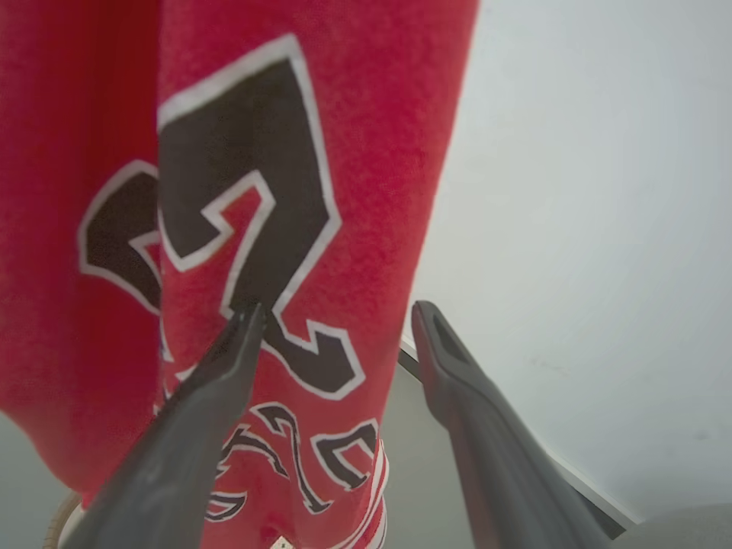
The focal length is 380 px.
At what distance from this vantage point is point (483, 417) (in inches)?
2.76

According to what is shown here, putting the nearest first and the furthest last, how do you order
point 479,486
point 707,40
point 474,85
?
1. point 479,486
2. point 707,40
3. point 474,85

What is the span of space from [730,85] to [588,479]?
0.555 m

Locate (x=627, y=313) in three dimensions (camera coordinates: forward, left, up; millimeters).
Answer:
(488, -345, -52)

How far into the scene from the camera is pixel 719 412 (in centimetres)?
43.8

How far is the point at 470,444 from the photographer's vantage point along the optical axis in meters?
0.069

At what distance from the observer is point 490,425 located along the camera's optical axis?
6.8cm

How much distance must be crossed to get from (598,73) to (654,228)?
19.6 cm

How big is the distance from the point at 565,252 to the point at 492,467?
1.746ft

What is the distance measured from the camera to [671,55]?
1.327 ft

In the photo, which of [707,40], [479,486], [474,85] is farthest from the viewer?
[474,85]

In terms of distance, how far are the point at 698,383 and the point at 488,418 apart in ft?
1.822

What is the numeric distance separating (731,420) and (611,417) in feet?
0.443

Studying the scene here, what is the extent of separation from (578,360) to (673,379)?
0.113m

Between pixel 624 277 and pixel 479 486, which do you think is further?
pixel 624 277

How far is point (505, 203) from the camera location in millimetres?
566

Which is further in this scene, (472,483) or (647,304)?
(647,304)

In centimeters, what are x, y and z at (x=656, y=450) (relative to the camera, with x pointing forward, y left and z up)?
(49.4, -40.5, -24.4)

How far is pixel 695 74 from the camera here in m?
0.395

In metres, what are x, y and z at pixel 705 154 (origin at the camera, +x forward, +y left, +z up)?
(0.404, -0.367, 0.130)

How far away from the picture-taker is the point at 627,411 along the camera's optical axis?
1.672 ft

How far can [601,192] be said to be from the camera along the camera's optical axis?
479 mm

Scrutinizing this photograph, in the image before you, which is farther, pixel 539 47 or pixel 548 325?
pixel 548 325
